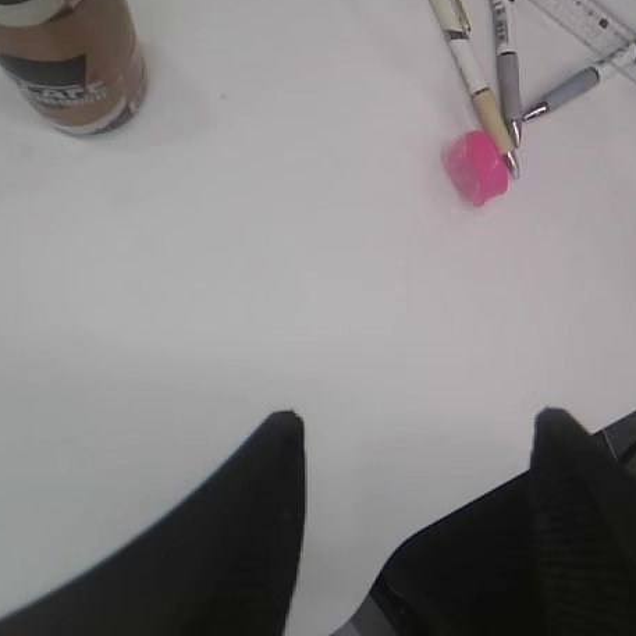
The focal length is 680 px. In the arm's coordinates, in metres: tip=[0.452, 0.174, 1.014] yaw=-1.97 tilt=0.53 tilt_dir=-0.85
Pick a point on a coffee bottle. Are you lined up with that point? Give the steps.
Coffee bottle: at (54, 24)
Where the gripper would land: (298, 383)
Error right in the image ≈ -0.100 m
Error up in the image ≈ 0.136 m
Image right, in the arm's axes = (cos(yaw), sin(yaw)) = (cos(-1.97), sin(-1.97)) = (-0.389, -0.921)
Image up, in the arm's axes = (-sin(yaw), cos(yaw)) = (0.921, -0.389)
Move = error right · image right + error up · image up = -0.100 · (-0.389, -0.921) + 0.136 · (0.921, -0.389) = (0.164, 0.039) m
New position = tip + move = (0.452, 0.174) + (0.164, 0.039) = (0.616, 0.213) m
Length of the move = √(0.164² + 0.039²) = 0.169 m
Lined up (within 0.02 m)? 0.169 ≥ 0.02, so no
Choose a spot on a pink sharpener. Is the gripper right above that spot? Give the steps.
Pink sharpener: at (472, 162)
Where the gripper would land: (298, 383)
Error right in the image ≈ 0.086 m
Error up in the image ≈ 0.119 m
Image right, in the arm's axes = (cos(yaw), sin(yaw)) = (cos(-1.97), sin(-1.97)) = (-0.389, -0.921)
Image up, in the arm's axes = (-sin(yaw), cos(yaw)) = (0.921, -0.389)
Move = error right · image right + error up · image up = 0.086 · (-0.389, -0.921) + 0.119 · (0.921, -0.389) = (0.076, -0.125) m
New position = tip + move = (0.452, 0.174) + (0.076, -0.125) = (0.528, 0.049) m
Length of the move = √(0.076² + (-0.125)²) = 0.146 m
Lined up (within 0.02 m)? 0.146 ≥ 0.02, so no
